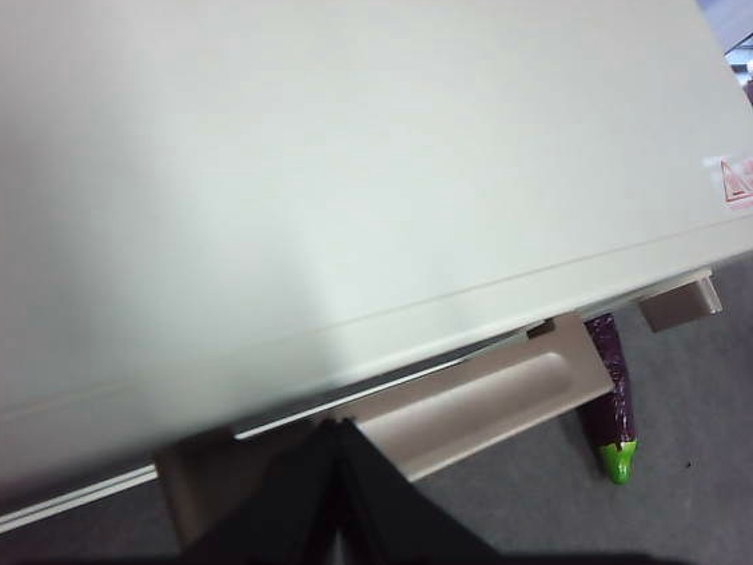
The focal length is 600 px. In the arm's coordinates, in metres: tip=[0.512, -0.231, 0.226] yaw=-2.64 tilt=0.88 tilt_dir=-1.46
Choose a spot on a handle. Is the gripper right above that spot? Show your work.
Handle: pixel (486, 404)
Going straight down, the gripper lands at: (161, 544)
Offset right in the image ≈ 0.049 m
Offset up in the image ≈ 0.022 m
Image right, in the arm's axes = (cos(yaw), sin(yaw)) = (cos(-2.64), sin(-2.64)) = (-0.877, -0.481)
Image up, in the arm's axes = (-sin(yaw), cos(yaw)) = (0.481, -0.877)
Move = offset right × image right + offset up × image up = 0.049 × (-0.877, -0.481) + 0.022 × (0.481, -0.877) = (-0.032, -0.043) m
Goal = tip + move = (0.512, -0.231) + (-0.032, -0.043) = (0.480, -0.274) m
Distance to move = √((-0.032)² + (-0.043)²) = 0.054 m
Lined up (within 0.02 m)? 0.054 ≥ 0.02, so no
